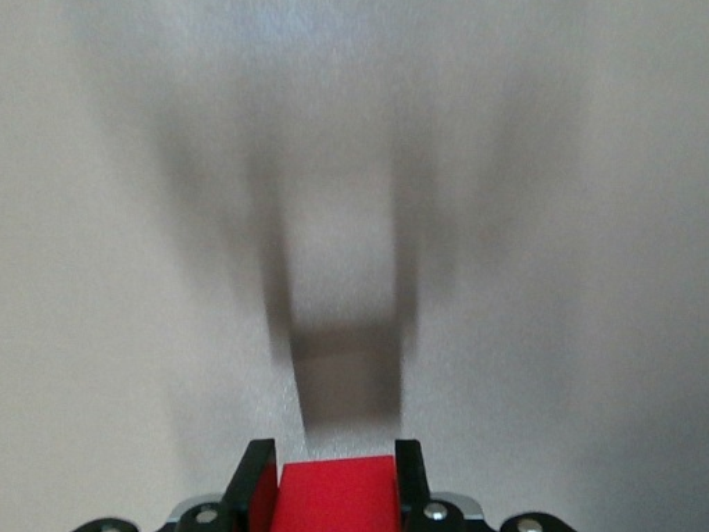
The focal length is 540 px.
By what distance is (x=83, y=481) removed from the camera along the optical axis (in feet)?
0.670

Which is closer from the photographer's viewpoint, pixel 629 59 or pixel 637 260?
pixel 629 59

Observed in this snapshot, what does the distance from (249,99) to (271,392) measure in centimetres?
10.0

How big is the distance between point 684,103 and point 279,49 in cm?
12.2

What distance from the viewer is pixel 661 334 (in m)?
0.185

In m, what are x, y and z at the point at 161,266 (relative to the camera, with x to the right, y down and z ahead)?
(-0.062, 0.000, 0.176)

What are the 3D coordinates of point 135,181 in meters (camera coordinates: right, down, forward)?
(-0.067, -0.026, 0.166)

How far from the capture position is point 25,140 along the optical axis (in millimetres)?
162

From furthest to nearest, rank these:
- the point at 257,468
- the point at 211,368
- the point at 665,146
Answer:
the point at 211,368 → the point at 665,146 → the point at 257,468

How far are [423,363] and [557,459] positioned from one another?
6.8 cm

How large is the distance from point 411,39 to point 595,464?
16.9 cm

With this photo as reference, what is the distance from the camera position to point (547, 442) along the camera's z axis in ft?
0.657

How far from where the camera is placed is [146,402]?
0.193 m

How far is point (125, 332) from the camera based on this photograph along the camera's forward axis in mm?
183

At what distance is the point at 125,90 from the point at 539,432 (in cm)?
18.2

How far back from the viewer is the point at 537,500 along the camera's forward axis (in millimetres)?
210

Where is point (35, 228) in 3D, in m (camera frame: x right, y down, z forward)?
(-0.101, -0.012, 0.171)

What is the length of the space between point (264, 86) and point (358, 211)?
0.152 feet

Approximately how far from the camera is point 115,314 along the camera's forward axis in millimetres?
181

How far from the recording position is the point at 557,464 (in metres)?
0.204

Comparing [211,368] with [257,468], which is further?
[211,368]

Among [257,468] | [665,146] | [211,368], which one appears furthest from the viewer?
[211,368]
